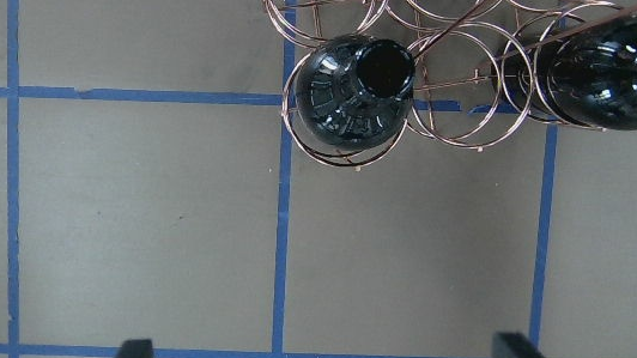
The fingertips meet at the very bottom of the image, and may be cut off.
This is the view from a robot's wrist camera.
Input: Where along the depth axis is the bottle near (340, 113), counting from the camera? Round it.
Output: Looks like 0.31 metres.
Input: What vertical offset, in the gripper frame, lies between the bottle near (340, 113) and the gripper's approach axis? Round it.
Output: Offset is 0.06 metres up.
Input: Looking at the image, is the bottle near (340, 113) situated on the gripper's left or right?
Output: My answer: right.
